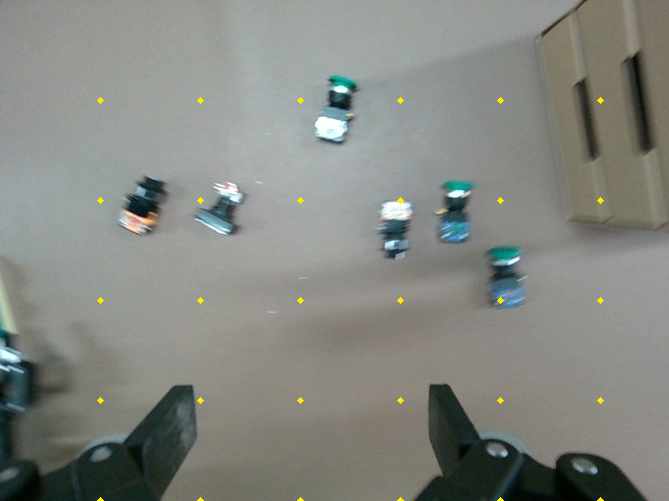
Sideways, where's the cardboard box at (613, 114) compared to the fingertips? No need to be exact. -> Probably 29 cm to the right.
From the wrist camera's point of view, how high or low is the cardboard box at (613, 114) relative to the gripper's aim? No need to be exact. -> It's 17 cm up.
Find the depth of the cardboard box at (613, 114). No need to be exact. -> 41 cm, roughly.
